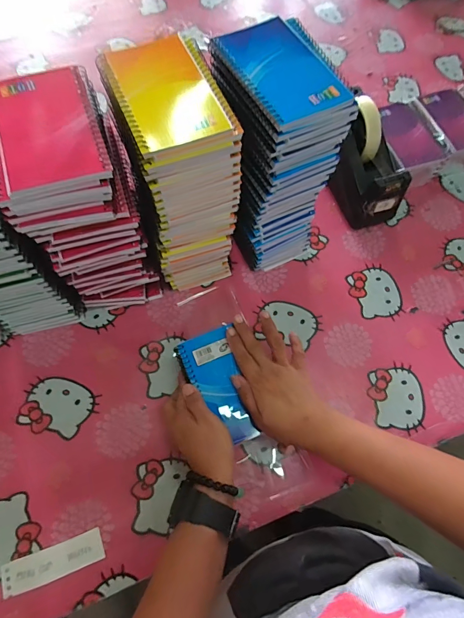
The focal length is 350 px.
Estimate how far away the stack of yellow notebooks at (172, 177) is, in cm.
42.9
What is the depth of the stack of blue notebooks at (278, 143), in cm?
44.6
